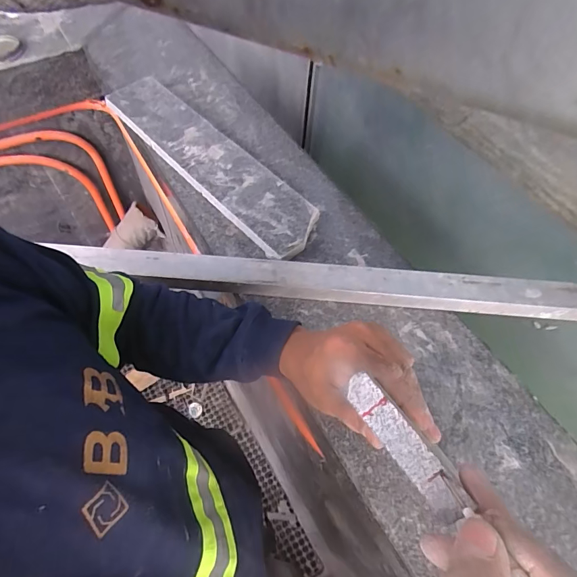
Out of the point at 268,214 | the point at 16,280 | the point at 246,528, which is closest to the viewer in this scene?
the point at 16,280

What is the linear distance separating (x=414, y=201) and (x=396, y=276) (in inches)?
12.10

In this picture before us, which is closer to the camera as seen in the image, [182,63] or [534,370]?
[534,370]

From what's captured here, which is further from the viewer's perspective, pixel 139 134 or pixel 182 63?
pixel 182 63

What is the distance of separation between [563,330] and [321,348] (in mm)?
479

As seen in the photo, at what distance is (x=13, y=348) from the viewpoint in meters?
0.196

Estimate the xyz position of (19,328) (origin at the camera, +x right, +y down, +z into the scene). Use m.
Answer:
(-0.153, 0.022, 0.207)

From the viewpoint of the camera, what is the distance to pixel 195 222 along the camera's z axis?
0.549 m

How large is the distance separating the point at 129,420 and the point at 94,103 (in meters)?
0.877

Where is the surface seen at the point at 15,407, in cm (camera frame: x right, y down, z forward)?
(-13.5, 5.9, 17.8)

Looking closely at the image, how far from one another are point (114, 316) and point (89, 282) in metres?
0.040

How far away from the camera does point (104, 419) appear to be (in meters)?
0.222

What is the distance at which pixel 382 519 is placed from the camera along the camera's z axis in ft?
1.165

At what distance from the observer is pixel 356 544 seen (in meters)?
0.633

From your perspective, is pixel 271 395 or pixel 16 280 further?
pixel 271 395

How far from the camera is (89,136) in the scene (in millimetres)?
980

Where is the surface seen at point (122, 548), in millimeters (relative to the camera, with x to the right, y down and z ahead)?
(-92, 143, 200)

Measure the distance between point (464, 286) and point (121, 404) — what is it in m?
0.398

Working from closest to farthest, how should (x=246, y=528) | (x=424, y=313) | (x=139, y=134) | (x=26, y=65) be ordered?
(x=246, y=528), (x=424, y=313), (x=139, y=134), (x=26, y=65)

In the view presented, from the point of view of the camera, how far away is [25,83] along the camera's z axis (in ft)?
2.526

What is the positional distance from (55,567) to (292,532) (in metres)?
1.297

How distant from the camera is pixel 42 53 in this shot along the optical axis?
762 millimetres

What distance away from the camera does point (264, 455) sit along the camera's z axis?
140.0cm
